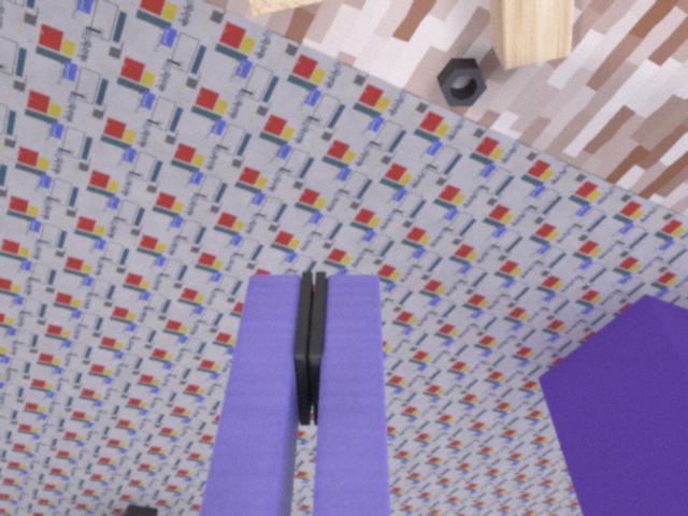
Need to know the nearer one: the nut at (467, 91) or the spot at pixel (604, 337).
nut at (467, 91)
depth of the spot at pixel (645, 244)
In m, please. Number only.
1.84
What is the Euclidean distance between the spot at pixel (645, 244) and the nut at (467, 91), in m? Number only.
1.67
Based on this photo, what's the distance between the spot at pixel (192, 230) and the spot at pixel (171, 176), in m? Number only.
0.19
